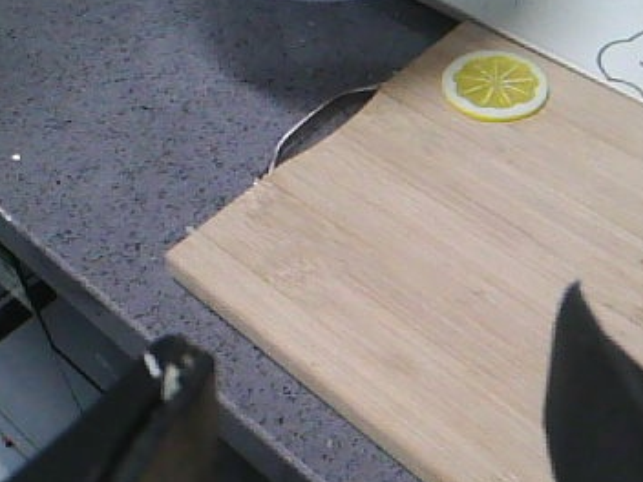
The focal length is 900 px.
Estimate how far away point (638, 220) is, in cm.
42.9
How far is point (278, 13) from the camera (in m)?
0.574
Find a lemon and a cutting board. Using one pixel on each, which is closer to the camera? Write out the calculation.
Lemon: at (495, 86), depth ≈ 49.3 cm
Cutting board: at (402, 260), depth ≈ 41.4 cm
Depths: 41.4 < 49.3
Closer to the camera: cutting board
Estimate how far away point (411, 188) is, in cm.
44.5
